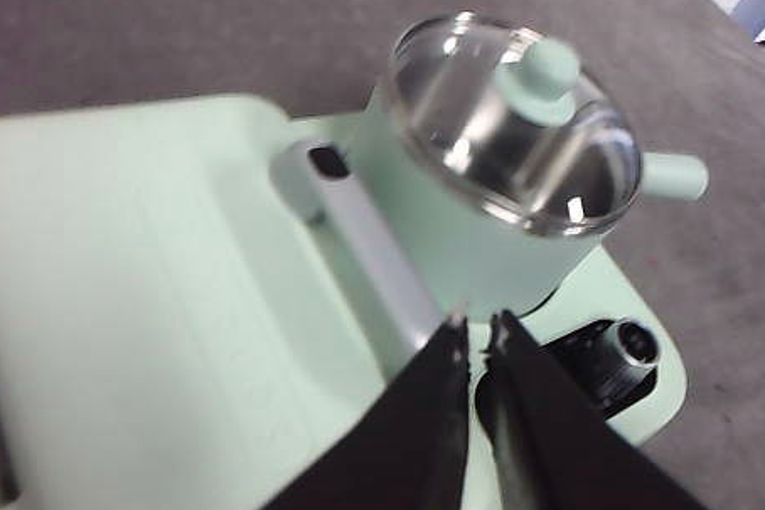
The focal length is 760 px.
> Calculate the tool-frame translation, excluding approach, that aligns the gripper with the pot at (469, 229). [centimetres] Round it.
1 centimeter left and 9 centimeters down.
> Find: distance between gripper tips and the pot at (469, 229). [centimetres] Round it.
25 centimeters.
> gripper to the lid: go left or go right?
Right.
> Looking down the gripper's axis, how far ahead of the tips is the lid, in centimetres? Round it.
28 centimeters.
